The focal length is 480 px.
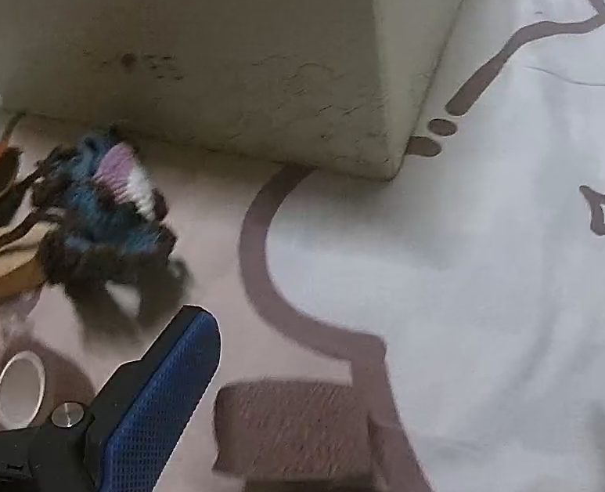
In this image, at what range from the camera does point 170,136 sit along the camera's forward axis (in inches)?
9.26

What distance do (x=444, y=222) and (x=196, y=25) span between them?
0.399 feet

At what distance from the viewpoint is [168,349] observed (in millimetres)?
99

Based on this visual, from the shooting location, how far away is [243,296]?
0.180 m

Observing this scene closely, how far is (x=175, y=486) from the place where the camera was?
0.479 ft

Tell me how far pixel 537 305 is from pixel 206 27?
156 mm

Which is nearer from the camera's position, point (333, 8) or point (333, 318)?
point (333, 8)

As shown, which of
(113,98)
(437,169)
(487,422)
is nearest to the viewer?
(487,422)

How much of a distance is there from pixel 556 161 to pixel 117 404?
0.185 meters

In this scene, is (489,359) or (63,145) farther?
(63,145)

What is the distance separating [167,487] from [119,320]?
2.69 inches

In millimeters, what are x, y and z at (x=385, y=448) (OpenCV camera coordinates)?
(22, 64, 140)

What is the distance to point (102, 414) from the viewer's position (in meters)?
0.080

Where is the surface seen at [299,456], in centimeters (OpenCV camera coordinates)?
(-0.3, 5.6, 12.2)

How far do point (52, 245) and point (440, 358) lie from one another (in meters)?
0.135

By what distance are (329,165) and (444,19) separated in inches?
4.08

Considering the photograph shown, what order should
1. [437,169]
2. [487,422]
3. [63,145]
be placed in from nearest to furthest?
[487,422] → [437,169] → [63,145]

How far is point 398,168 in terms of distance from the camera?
20.0 cm

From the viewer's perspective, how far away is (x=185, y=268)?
0.631 feet

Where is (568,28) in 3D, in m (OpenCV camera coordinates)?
(0.151, -0.126, 0.229)

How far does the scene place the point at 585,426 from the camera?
126mm

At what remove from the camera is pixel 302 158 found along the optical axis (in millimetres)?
209

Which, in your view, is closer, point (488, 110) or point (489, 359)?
point (489, 359)
